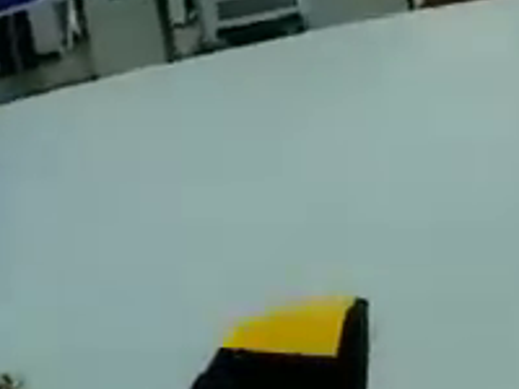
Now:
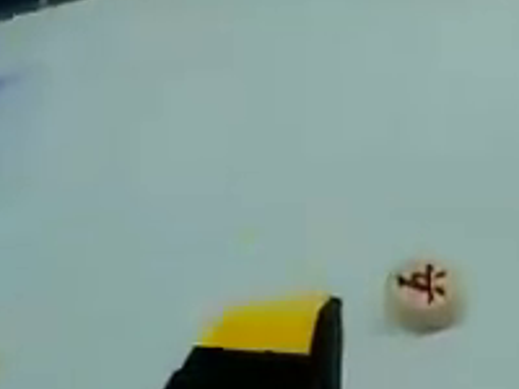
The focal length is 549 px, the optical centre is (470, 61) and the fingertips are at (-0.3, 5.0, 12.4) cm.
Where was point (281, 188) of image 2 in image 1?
[239, 254]
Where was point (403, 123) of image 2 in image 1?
[326, 200]
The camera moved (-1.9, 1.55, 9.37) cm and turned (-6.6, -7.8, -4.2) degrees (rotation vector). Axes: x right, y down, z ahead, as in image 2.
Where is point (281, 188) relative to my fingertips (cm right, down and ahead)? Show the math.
Match in image 1: (239, 254)
Lens distortion: too large to triangulate
Estimated depth ≈ 24.1 cm
Right of the camera ≈ -8.8 cm
Down from the camera ≈ 5.9 cm
From the fingertips = (right, down, depth) - fingertips = (-8.8, 5.9, 24.1) - (-0.3, 5.0, 12.4) = (-8.5, 0.9, 11.7) cm
Between the fingers? no
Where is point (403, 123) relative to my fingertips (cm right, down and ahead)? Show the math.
Match in image 1: (326, 200)
Lens distortion: small
Without the rotation = (326, 200) rotated by (6.6, 7.8, 4.2) degrees = (399, 124)
Shift in x = 399 - 403 = -4 px, too small to triangulate
Estimated depth ≈ 29.3 cm
Right of the camera = (x - centre x) × depth / focal length = (403 - 470) × 29.3 / 549 = -3.6 cm
Down from the camera = (y - centre y) × depth / focal length = (123 - 61) × 29.3 / 549 = 3.3 cm
From the fingertips = (right, down, depth) - fingertips = (-3.6, 3.3, 29.3) - (-0.3, 5.0, 12.4) = (-3.3, -1.7, 16.9) cm
Between the fingers? no
